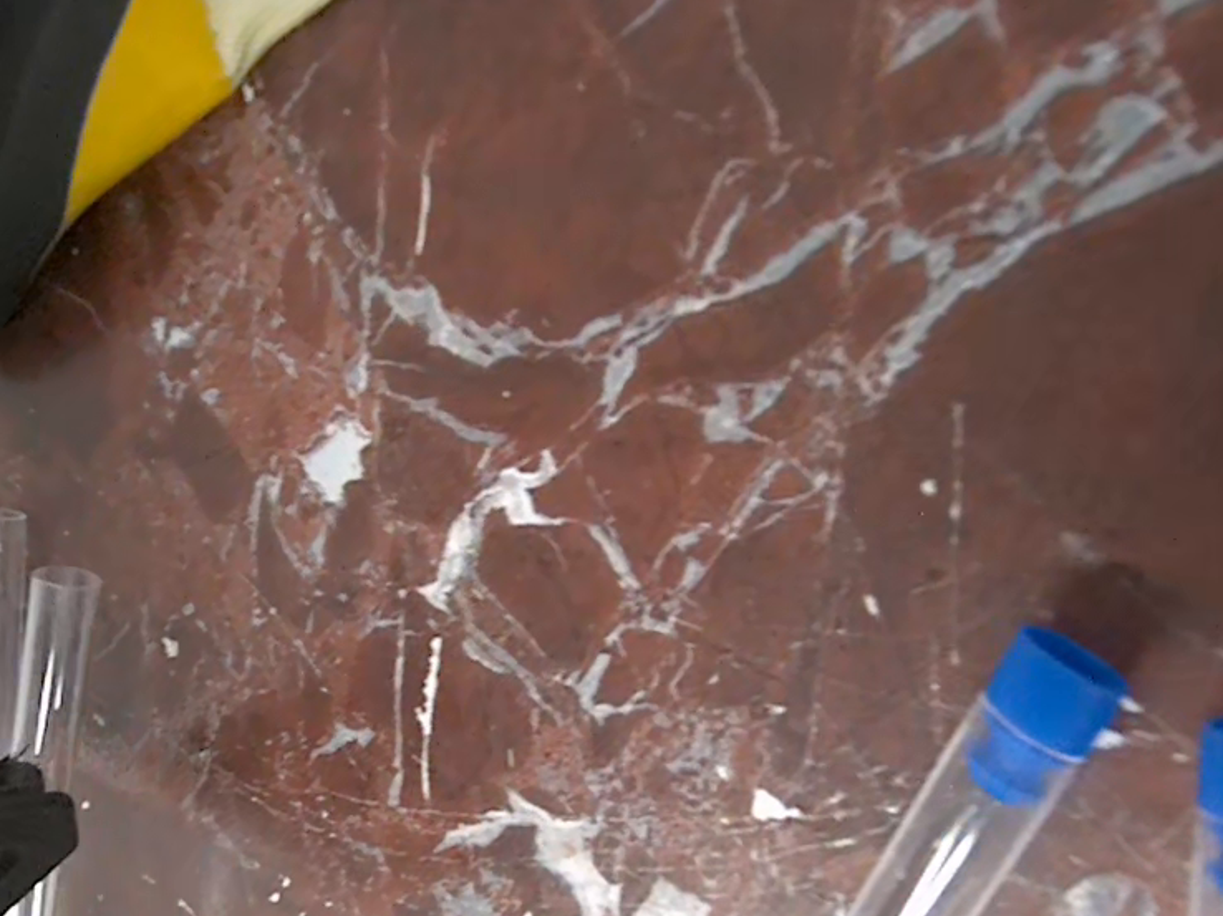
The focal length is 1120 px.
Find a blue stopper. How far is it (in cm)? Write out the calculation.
Pixel: (1058, 691)
Edge pixels: (992, 798), (1082, 647)
Span in the image = sqrt((1082 - 992)**2 + (798 - 647)**2) = 176 px
Physical span ~ 2.2 cm
Distance = focal length * physical span / span in the image = 1120 * 2.2 / 176 = 14.0 cm
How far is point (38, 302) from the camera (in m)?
0.303
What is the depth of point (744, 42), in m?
0.174
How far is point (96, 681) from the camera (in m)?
0.303
